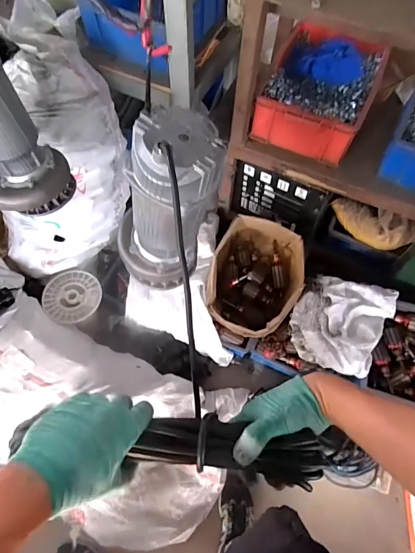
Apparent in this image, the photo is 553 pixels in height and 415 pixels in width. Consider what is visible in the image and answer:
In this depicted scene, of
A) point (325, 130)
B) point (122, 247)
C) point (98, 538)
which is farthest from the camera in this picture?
point (98, 538)

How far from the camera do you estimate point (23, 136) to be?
2.512 feet

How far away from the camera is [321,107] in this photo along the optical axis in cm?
103.9

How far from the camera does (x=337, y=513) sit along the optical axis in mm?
1396

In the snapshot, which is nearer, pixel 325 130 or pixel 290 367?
pixel 325 130

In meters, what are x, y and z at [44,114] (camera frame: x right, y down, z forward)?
(-0.427, -0.424, 0.974)

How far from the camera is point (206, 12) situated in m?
1.062

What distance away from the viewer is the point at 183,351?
1.388 meters

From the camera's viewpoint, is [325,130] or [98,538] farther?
[98,538]

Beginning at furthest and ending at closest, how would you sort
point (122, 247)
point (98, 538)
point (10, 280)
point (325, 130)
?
point (10, 280) > point (98, 538) > point (325, 130) > point (122, 247)

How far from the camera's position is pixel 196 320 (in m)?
1.372

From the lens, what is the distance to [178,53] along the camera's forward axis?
0.929 meters

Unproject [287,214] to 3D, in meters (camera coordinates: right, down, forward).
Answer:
(0.295, -0.226, 1.363)

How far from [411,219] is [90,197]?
106.6cm

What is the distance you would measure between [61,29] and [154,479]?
4.602 ft

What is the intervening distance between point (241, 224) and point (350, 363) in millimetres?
555

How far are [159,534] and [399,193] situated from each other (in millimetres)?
1259

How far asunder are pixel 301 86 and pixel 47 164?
766 mm

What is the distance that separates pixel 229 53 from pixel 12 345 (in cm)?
112.7

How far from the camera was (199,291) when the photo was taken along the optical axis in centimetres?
131.6

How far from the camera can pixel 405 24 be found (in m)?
0.816

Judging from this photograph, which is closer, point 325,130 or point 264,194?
point 325,130

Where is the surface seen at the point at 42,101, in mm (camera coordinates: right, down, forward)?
(-425, -450, 953)
